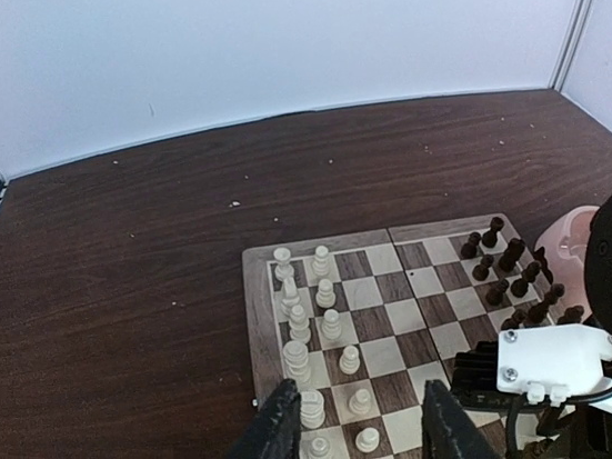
Q: am i left of the dark pawn at (498, 225)
A: Yes.
Q: How much does the wrist need to advance for the fingertips to be even with the board at (411, 306)?
A: Roughly 7.2 inches.
Q: Checking alignment with the board at (411, 306): does the arm go left or right?
A: Right.
Q: What distance separates the dark pawn at (498, 225) from the camera?
A: Roughly 13.8 inches.
